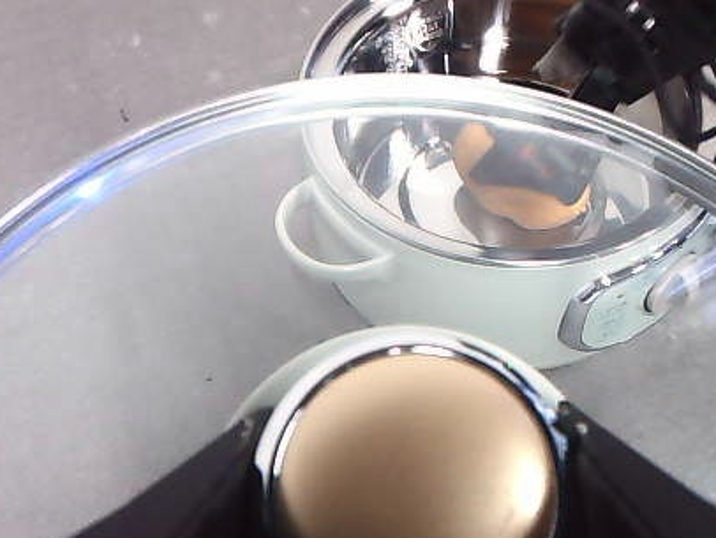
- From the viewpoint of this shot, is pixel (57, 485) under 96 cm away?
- yep
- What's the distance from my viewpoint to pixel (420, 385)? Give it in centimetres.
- 10.7 cm
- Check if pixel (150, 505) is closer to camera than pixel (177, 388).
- yep
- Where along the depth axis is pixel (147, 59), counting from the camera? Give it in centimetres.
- 67.9 cm
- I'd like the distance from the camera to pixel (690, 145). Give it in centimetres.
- 42.5 cm
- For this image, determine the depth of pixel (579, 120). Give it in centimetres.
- 18.0 cm
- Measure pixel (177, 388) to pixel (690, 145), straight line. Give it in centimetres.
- 33.5 cm
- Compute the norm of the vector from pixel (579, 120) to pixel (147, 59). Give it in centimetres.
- 56.5 cm
